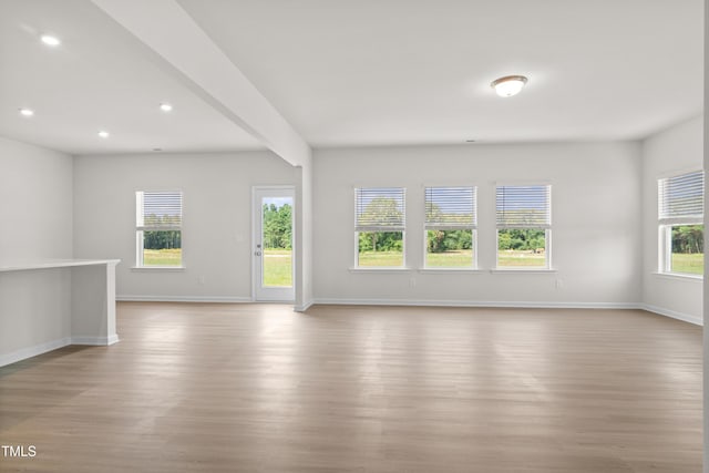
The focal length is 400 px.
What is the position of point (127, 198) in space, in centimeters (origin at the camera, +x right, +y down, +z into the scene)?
(-438, -73, 780)

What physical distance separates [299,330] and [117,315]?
3.15 metres

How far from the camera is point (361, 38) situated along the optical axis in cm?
333

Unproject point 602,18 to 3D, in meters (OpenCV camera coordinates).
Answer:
(1.87, -1.65, 3.05)

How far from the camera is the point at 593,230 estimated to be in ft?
22.8

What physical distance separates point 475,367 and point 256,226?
199 inches

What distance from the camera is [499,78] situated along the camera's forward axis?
4.16m

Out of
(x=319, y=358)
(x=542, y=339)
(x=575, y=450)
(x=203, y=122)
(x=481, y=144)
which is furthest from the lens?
(x=481, y=144)

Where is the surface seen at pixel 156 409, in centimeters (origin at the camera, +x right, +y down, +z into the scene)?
(-138, 121, 281)

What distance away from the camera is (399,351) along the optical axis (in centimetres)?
422

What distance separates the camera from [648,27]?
3.18 metres

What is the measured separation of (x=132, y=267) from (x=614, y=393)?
25.6 feet

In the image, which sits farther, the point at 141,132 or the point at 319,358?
the point at 141,132

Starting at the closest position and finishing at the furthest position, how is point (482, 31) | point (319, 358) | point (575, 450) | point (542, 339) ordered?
1. point (575, 450)
2. point (482, 31)
3. point (319, 358)
4. point (542, 339)

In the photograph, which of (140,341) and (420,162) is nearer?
(140,341)

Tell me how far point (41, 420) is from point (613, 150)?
8191mm

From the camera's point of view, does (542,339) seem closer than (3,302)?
No

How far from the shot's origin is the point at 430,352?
417 cm

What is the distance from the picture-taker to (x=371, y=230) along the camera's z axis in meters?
7.39

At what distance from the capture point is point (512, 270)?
708 centimetres

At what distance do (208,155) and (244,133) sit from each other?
69.2 inches

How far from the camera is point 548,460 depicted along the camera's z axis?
7.06ft

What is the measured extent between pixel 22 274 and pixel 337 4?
12.6ft
